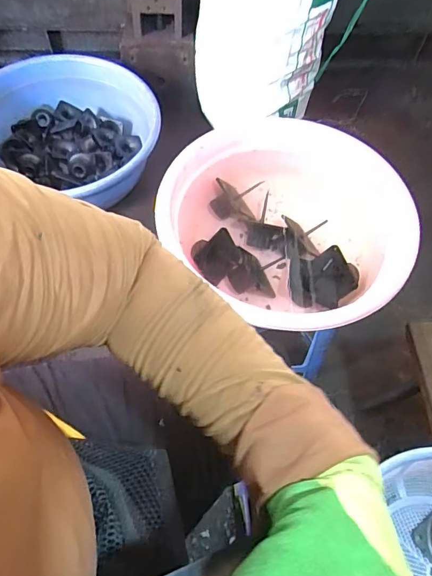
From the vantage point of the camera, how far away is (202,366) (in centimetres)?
26.0

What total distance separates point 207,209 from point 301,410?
2.126 ft

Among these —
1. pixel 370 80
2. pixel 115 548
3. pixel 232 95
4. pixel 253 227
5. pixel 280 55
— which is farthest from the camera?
pixel 370 80

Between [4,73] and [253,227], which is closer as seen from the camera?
[253,227]

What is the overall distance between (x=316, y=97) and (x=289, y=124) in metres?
1.207

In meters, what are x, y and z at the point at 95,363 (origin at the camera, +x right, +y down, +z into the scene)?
(-0.140, 0.087, 0.492)

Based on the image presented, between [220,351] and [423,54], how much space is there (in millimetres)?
2019

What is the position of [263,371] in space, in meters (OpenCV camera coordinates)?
(0.028, 0.049, 0.251)

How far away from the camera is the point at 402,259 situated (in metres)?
0.679

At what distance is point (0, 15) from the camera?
1.515 meters

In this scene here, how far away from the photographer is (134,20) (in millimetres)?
1421

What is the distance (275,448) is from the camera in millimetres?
221

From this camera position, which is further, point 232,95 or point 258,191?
point 232,95

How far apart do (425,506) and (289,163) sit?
62.7 centimetres

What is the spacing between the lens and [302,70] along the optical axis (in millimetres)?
1339

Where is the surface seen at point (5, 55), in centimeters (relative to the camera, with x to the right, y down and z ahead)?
(-82.1, -90.4, 165.5)

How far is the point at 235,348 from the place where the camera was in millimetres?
260

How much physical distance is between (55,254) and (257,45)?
4.179 feet

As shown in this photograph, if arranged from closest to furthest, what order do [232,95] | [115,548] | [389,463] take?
1. [115,548]
2. [389,463]
3. [232,95]

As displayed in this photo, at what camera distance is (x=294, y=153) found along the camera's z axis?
0.858 meters

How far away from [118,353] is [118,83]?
140.2 cm

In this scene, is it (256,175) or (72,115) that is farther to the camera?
(72,115)

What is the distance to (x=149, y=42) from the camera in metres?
1.410
